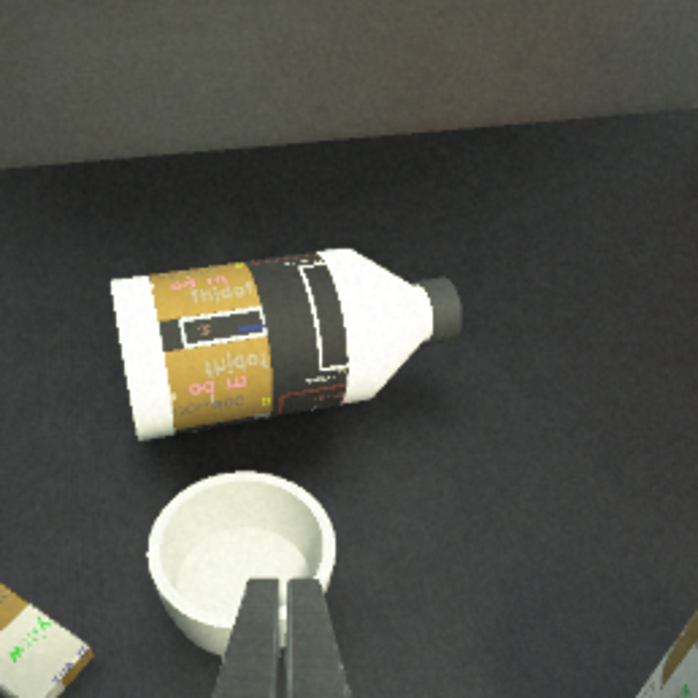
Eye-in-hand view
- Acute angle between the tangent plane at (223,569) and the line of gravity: 90°
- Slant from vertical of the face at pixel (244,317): 56°
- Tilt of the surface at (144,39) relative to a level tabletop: 90°
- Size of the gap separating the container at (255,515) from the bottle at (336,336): 33 millimeters
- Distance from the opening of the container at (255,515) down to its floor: 24 millimeters
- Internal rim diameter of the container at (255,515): 56 millimeters
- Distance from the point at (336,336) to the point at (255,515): 78 millimeters
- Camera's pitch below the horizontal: 39°
